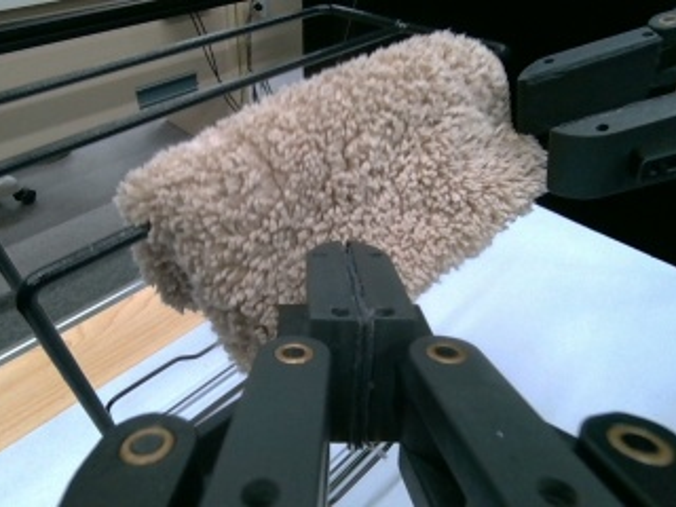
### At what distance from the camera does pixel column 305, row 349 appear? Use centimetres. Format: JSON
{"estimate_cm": 6.9}

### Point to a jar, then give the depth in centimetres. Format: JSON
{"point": null, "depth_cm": null}

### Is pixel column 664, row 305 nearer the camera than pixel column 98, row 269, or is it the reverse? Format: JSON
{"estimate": "pixel column 664, row 305"}

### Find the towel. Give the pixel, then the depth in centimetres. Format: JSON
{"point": [345, 159], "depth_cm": 12.3}

